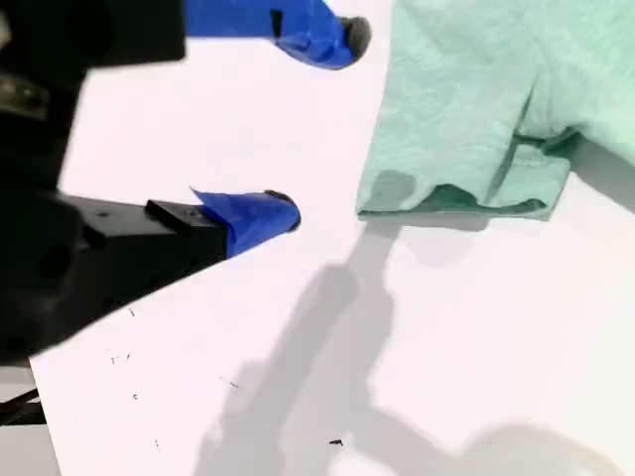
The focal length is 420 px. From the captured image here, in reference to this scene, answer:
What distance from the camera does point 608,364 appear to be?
10.9 centimetres

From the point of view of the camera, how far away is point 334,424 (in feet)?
0.508

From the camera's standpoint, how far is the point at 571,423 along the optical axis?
0.363ft

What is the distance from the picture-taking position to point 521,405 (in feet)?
0.389

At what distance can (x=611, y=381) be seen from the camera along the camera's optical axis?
0.108 meters

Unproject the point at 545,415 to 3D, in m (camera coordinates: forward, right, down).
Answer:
(0.115, 0.054, 0.054)

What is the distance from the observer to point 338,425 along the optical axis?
15.3 centimetres

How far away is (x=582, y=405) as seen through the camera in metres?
0.110

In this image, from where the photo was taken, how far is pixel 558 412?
11.3 cm

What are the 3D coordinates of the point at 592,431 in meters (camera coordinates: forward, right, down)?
(0.108, 0.062, 0.055)

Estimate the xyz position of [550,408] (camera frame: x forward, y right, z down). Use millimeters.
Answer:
(114, 55, 52)

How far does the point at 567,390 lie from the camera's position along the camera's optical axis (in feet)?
0.371
